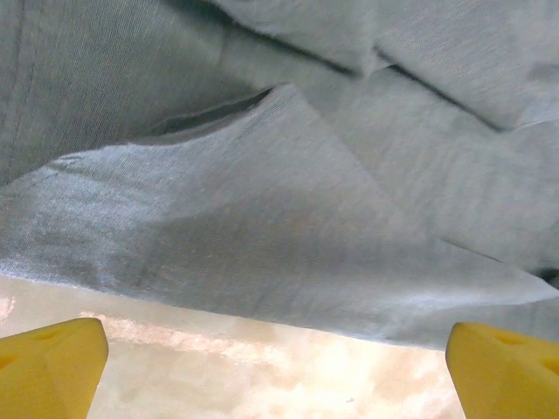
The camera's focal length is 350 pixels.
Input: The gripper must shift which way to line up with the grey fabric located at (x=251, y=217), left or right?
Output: left
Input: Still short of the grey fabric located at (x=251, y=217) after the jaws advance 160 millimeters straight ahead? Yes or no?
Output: no
